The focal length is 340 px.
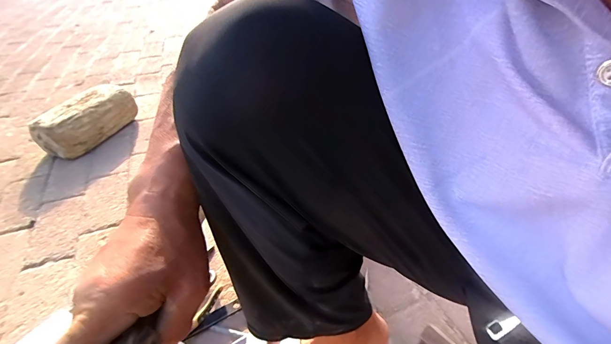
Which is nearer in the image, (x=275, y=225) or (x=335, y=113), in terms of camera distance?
(x=335, y=113)

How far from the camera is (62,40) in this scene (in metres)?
1.695

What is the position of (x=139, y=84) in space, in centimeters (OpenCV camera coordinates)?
(-64.0, -33.8, 132.0)

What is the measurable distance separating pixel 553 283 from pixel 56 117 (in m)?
1.125

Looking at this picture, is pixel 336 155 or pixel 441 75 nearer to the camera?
pixel 441 75

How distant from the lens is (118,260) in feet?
0.766

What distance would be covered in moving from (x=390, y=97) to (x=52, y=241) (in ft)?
2.715

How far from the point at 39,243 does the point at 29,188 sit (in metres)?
0.210

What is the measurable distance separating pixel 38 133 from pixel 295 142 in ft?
3.260

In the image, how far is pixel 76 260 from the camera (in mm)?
703

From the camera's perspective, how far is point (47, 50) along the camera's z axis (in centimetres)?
159.1

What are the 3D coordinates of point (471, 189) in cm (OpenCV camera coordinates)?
(9.3, 1.0, 19.3)

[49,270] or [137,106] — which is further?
[137,106]

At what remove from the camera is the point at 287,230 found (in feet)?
0.792

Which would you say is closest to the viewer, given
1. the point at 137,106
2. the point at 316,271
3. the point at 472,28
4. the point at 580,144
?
the point at 580,144

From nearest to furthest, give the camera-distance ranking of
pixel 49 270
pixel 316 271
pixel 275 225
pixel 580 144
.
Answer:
1. pixel 580 144
2. pixel 275 225
3. pixel 316 271
4. pixel 49 270

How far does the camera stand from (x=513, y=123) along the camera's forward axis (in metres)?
0.169

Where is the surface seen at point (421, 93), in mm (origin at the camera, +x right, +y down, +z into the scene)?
(67, -46, 198)

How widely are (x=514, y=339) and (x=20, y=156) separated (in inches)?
49.24

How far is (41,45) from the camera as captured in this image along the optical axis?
5.342ft

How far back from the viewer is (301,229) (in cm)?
23.8

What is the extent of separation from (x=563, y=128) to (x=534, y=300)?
10.3 centimetres

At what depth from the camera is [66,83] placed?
1337mm
